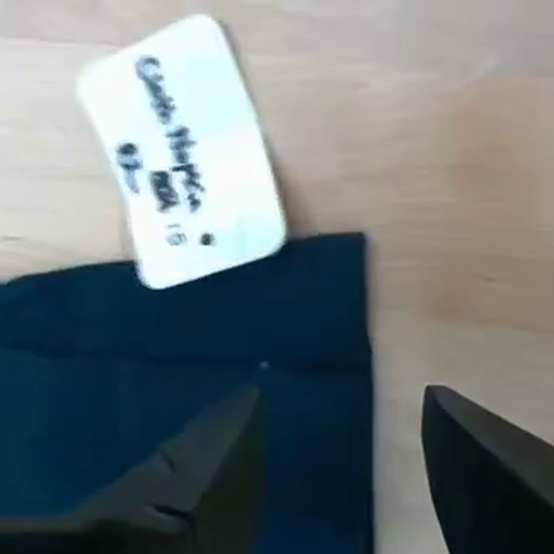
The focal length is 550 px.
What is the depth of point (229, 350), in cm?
12.5
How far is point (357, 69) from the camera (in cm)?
10.3
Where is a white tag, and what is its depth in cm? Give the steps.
Position in the image: (183, 150)
Endpoints: (144, 37), (223, 270)
Size in pixels = √((223 - 144)² + (270 - 37)²) = 246 px
Actual size ≈ 5.0 cm
Depth = focal length · actual size / size in pixels = 550 · 5.0 / 246 = 11.2 cm
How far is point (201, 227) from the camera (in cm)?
12.0
